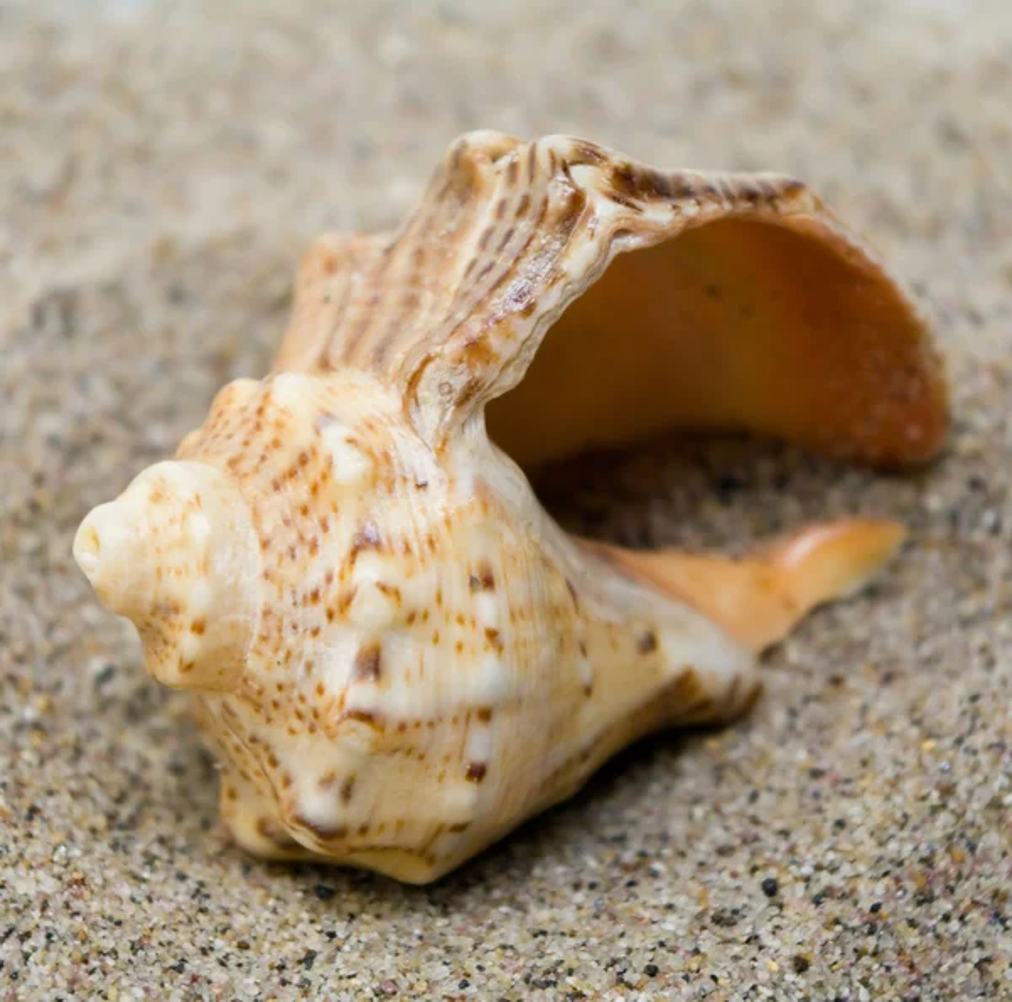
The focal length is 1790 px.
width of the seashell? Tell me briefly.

The seashell: about 0.047 m.

